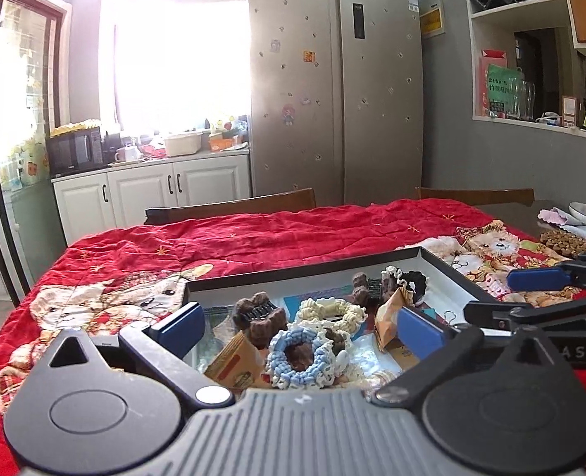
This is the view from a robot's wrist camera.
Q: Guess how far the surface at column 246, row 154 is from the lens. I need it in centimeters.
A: ~174.8 centimeters
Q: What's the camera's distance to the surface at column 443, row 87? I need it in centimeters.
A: ~133.8 centimeters
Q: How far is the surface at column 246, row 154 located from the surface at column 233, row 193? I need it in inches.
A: ~9.6 inches
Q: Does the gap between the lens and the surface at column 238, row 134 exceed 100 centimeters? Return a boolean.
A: true
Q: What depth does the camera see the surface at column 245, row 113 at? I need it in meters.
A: ~1.966 meters
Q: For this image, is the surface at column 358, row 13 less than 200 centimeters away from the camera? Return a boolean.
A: true
